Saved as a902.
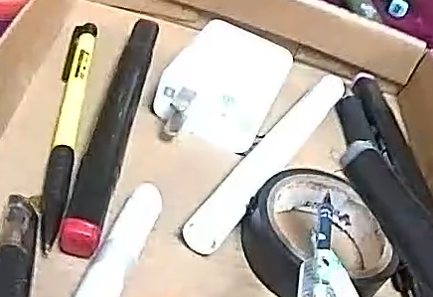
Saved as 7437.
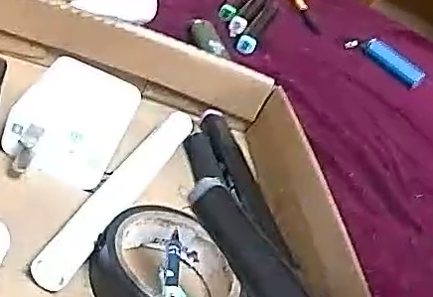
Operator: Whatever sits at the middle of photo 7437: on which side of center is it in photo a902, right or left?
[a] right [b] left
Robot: a
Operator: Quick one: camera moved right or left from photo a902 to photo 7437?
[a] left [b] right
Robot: b
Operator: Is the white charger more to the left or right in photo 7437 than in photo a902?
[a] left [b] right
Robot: a
